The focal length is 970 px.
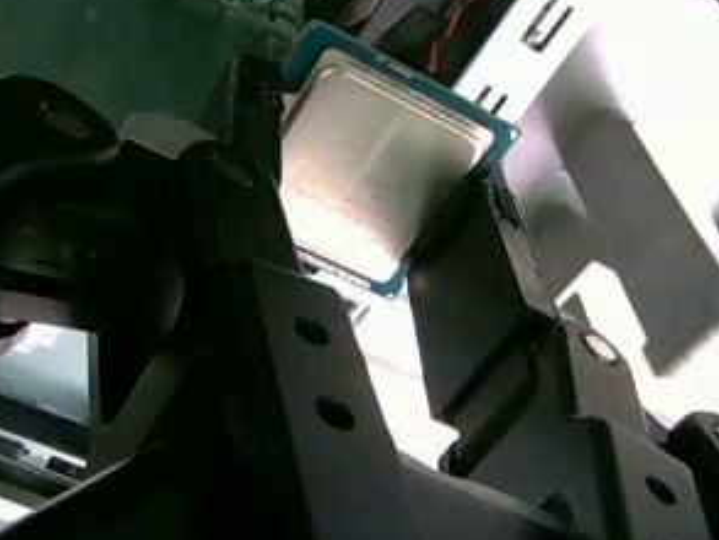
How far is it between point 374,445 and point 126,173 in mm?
51

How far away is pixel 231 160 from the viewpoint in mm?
120

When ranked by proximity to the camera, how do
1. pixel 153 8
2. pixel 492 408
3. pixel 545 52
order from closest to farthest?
1. pixel 492 408
2. pixel 545 52
3. pixel 153 8

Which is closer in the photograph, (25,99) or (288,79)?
(25,99)

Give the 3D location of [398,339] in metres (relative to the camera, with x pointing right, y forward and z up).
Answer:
(0.017, 0.452, -0.032)

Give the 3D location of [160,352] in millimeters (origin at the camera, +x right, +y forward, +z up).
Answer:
(-21, 103, -9)

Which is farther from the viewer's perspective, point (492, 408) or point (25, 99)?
point (492, 408)

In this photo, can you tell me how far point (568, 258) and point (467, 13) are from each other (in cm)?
21.6

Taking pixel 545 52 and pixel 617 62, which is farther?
pixel 617 62

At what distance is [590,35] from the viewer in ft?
1.24

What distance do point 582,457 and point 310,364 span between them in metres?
0.03

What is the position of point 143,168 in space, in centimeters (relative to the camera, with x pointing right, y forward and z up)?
(-2.6, 11.6, 1.2)

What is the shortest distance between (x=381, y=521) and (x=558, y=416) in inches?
1.67

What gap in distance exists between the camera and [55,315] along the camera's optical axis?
107 mm

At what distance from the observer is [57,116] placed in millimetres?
107

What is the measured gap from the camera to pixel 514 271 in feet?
0.45

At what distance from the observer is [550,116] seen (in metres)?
0.40

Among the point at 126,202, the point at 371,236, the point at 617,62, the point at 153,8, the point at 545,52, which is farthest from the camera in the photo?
the point at 617,62

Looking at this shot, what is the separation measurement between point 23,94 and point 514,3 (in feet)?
0.38

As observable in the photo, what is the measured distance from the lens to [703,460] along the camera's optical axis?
0.12 m

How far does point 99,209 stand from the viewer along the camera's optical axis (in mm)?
109

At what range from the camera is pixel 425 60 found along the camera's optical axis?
211mm
